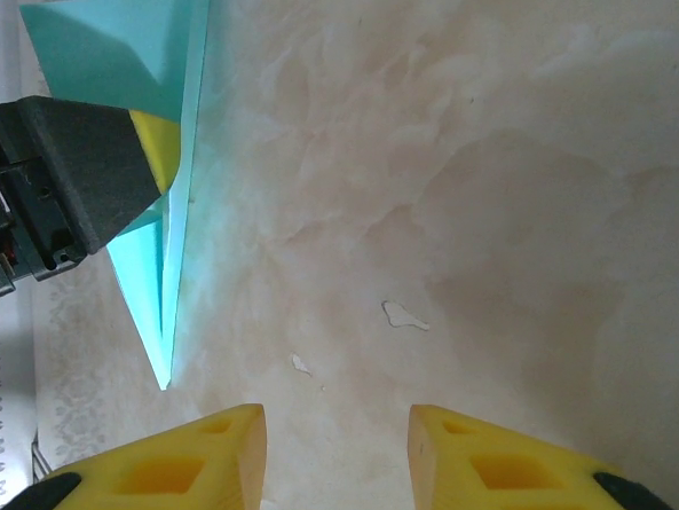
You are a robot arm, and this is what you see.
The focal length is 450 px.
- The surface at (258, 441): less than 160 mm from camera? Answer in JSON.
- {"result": true}
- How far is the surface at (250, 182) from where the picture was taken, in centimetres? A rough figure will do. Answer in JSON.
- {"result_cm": 18}
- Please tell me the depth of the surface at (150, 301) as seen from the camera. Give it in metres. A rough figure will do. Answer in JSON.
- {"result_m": 0.24}
